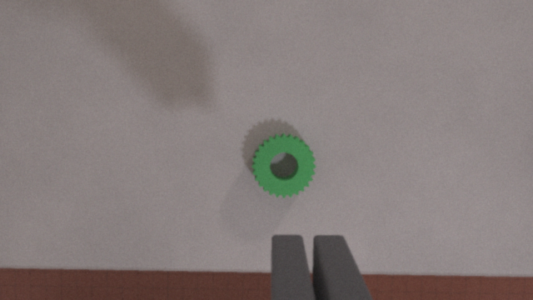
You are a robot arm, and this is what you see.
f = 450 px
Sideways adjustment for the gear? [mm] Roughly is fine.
5 millimetres to the left

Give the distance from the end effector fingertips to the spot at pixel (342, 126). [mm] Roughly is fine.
approx. 89 millimetres

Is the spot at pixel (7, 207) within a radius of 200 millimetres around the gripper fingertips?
yep

